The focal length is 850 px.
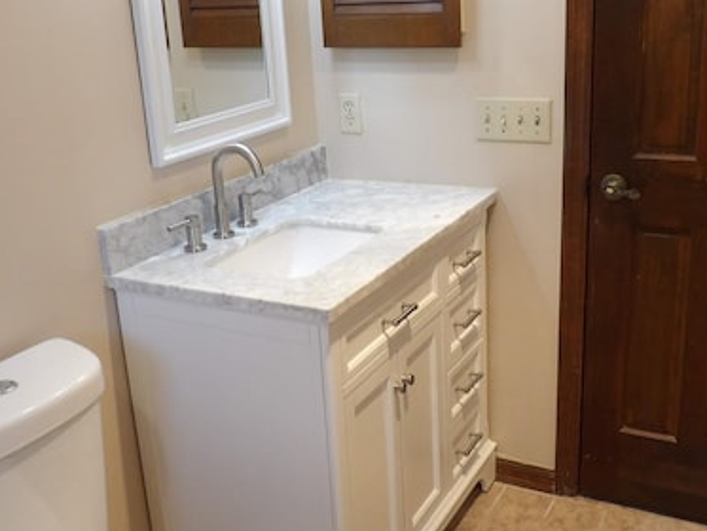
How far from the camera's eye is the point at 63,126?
1.66 meters

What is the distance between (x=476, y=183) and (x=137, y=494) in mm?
1162

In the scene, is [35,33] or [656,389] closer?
[35,33]

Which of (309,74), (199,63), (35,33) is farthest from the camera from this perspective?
(309,74)

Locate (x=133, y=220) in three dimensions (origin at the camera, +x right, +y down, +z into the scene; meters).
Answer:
(-0.47, -0.10, 1.82)

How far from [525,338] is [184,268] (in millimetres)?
1034

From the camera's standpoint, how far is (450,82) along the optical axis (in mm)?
2229

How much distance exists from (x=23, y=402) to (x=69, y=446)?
129 millimetres

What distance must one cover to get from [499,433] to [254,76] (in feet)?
4.08

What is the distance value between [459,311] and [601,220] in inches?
17.0

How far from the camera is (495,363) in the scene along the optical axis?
2.44m

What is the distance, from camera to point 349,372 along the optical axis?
1.69 meters

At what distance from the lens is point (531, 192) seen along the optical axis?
2.22 metres

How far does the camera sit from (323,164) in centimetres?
245

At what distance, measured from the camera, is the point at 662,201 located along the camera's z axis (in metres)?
2.07

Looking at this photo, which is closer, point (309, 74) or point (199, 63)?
point (199, 63)

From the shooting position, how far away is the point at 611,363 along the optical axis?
7.44 ft

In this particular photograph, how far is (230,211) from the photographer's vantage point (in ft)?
6.91

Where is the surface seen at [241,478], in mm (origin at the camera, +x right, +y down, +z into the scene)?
(-239, 457, 1828)

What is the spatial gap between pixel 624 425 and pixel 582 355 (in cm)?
23

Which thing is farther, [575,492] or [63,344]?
[575,492]

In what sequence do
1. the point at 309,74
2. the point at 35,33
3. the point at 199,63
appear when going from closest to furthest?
the point at 35,33 < the point at 199,63 < the point at 309,74

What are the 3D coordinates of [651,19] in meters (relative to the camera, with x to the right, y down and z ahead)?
(0.70, -0.57, 1.96)
